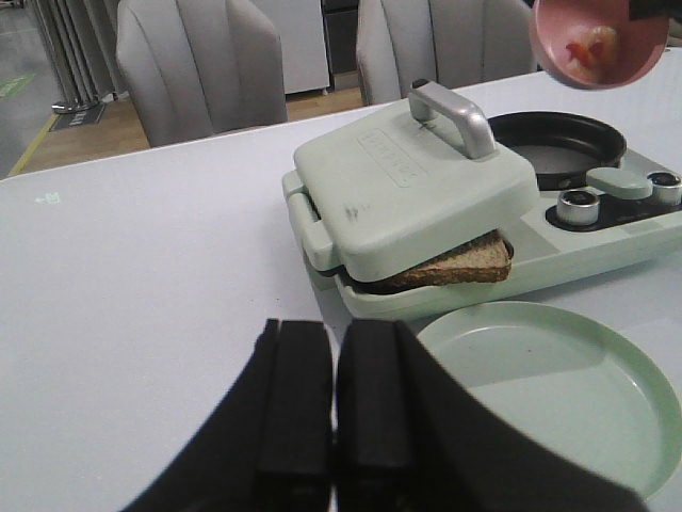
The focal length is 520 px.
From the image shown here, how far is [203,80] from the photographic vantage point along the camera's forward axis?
65.65 inches

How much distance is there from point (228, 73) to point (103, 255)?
1188 mm

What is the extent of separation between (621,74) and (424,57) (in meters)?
0.952

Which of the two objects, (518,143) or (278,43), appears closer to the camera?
(518,143)

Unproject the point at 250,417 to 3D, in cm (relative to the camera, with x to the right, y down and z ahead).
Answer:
(-1.3, 2.7, 7.8)

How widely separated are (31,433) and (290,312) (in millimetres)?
222

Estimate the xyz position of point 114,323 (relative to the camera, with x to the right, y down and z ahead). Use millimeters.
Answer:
(-217, 87, 502)

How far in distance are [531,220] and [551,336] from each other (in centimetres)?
10.6

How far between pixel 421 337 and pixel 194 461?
0.351 m

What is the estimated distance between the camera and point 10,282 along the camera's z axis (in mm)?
583

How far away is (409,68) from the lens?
1388 millimetres

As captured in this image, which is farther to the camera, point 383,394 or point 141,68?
point 141,68

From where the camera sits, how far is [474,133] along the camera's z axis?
1.377ft

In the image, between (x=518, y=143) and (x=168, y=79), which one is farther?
(x=168, y=79)

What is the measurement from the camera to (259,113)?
5.667 feet

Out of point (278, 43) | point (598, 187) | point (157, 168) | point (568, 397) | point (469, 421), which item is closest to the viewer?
point (469, 421)

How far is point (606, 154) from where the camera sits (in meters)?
0.548

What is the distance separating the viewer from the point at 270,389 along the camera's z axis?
0.286 ft

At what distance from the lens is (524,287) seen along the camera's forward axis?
1.434 feet

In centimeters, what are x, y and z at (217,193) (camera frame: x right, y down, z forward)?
(-16.9, -5.3, 71.3)

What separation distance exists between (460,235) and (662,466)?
189 mm

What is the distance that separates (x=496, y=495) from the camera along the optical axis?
5.8cm

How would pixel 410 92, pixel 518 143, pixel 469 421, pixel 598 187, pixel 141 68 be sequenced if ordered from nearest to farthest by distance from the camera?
pixel 469 421 < pixel 598 187 < pixel 410 92 < pixel 518 143 < pixel 141 68
